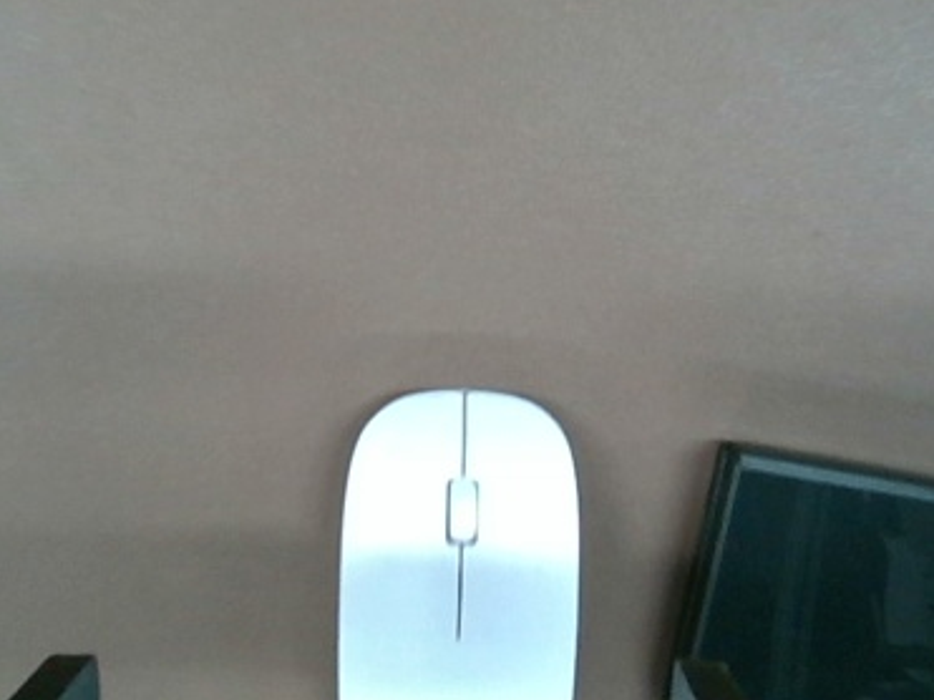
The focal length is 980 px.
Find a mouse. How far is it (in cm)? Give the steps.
Position in the image: (459, 530)
Opposite edges: (341, 603), (577, 603)
Size in pixels = 577 - 341 = 236 px
True size ≈ 5.5 cm
Depth = focal length · true size / size in pixels = 980 · 5.5 / 236 = 22.8 cm
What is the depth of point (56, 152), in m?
0.239
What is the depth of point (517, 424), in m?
0.230
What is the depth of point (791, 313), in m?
0.243
